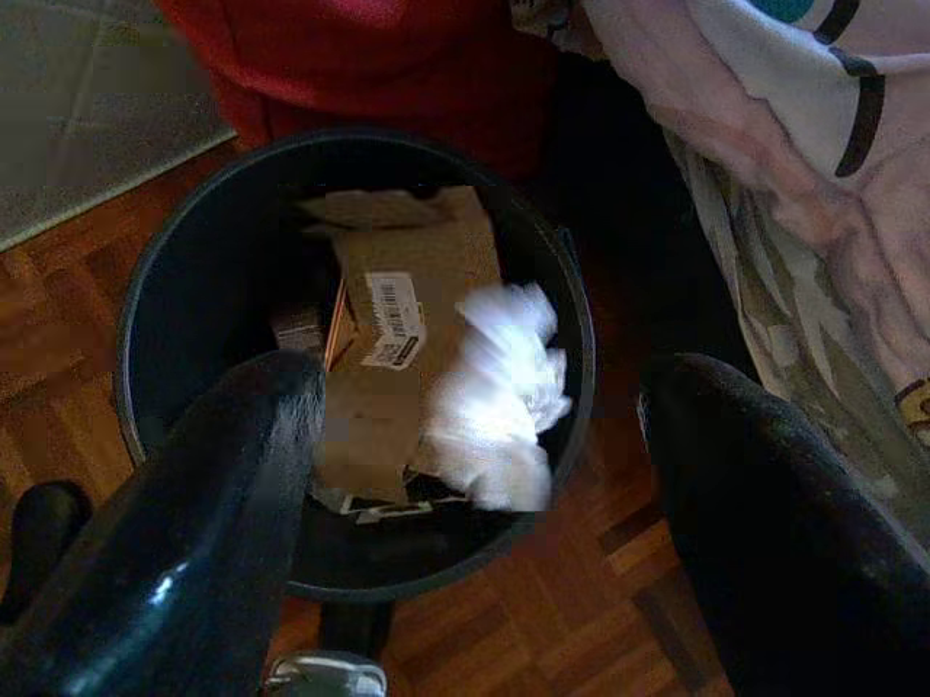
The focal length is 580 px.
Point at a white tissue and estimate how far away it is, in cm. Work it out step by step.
Location: (499, 398)
Edge pixels: (475, 505), (527, 286)
Size in the image = √((527 - 475)² + (505 - 286)²) = 225 px
Real size ≈ 15.4 cm
Depth = focal length × real size / size in the image = 580 × 15.4 / 225 = 39.7 cm
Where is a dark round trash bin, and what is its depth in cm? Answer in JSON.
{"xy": [253, 192], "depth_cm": 39.3}
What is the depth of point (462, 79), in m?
0.45
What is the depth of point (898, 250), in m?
0.30
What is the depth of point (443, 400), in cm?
40.8
